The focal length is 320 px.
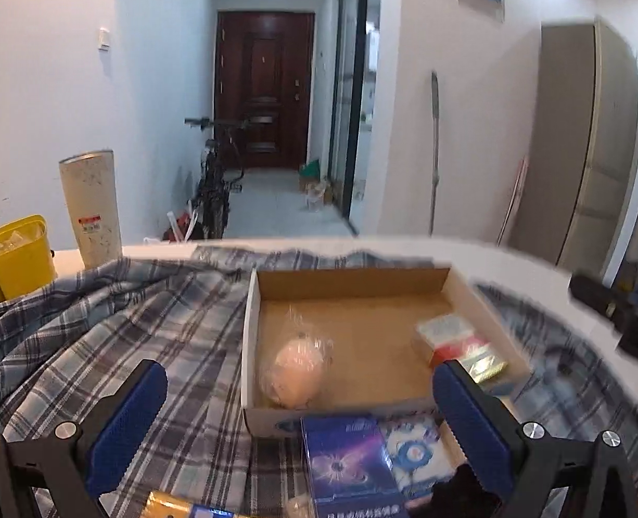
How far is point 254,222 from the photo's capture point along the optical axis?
8.220ft

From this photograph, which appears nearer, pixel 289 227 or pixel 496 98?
pixel 496 98

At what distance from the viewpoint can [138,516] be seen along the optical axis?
5.06 inches

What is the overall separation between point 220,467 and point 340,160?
9.080 ft

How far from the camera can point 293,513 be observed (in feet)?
0.449

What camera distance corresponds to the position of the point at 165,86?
5.448ft

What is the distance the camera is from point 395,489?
0.454ft

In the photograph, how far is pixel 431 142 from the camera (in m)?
1.451

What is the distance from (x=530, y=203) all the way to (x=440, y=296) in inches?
66.66

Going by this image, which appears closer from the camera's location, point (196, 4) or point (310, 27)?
point (196, 4)

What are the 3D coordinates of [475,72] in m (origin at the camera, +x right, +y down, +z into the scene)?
(0.817, -0.962, 1.302)

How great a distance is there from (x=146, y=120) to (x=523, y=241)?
2278mm

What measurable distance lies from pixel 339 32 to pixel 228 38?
1518 mm

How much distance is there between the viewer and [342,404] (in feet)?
0.780

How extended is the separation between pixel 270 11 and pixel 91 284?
13.633 ft

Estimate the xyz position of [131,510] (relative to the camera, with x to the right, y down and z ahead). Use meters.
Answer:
(-0.118, 0.162, 0.131)

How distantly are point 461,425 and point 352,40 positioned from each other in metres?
2.820

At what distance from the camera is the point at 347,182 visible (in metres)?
2.630

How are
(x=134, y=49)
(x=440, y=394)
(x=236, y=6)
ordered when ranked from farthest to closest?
1. (x=236, y=6)
2. (x=134, y=49)
3. (x=440, y=394)

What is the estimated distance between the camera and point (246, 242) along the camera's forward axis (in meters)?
0.497

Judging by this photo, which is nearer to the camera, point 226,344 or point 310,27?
point 226,344

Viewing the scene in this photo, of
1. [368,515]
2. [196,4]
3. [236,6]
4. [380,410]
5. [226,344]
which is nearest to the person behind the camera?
[368,515]

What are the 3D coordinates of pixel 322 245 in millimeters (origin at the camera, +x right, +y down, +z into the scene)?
(6, -22, 510)
